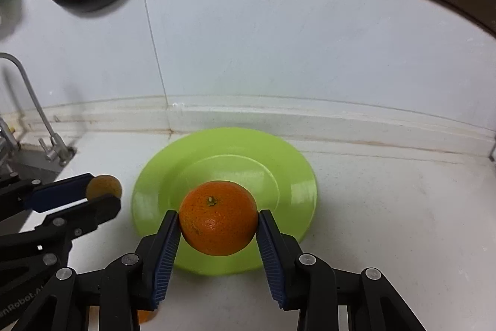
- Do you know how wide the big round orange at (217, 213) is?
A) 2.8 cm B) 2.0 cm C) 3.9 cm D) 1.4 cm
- C)
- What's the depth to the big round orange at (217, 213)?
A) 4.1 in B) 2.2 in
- A)
